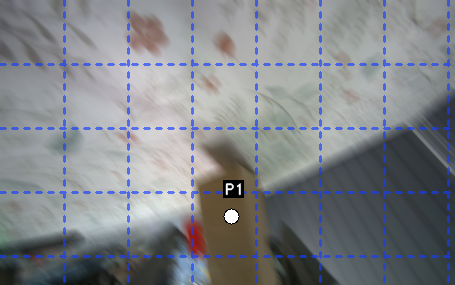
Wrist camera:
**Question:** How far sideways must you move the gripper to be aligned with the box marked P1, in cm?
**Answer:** right by 0.5 centimetres

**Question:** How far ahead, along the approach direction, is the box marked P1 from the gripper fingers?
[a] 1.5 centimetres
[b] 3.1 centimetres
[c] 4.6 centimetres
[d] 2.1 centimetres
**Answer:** c

